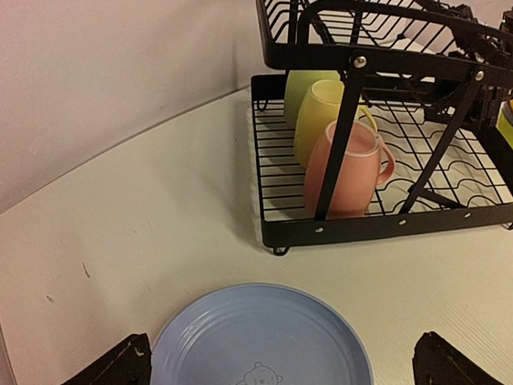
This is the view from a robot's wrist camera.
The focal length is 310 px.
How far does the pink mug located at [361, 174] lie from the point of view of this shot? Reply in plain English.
The camera is 29.8 cm from the pink mug located at [361, 174].
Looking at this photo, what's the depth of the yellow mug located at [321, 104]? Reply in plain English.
33.1 cm, roughly.
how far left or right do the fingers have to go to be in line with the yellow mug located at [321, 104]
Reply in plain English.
Approximately 4.1 cm to the right.
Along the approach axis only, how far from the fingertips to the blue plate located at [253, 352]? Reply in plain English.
11.8 cm in the pointing direction.
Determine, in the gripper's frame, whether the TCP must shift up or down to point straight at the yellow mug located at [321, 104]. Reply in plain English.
To aim directly at the yellow mug located at [321, 104], the end effector must shift, in its own frame, up.
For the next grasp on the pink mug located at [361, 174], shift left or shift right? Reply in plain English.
Hmm, right.
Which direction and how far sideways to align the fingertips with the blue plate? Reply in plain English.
2.8 cm to the left to line up with the blue plate.
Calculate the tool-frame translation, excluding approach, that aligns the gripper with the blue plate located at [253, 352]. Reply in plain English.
Aligning the claw with the blue plate located at [253, 352] in gripper coordinates takes 2.8 cm to the left and 15.9 cm down.
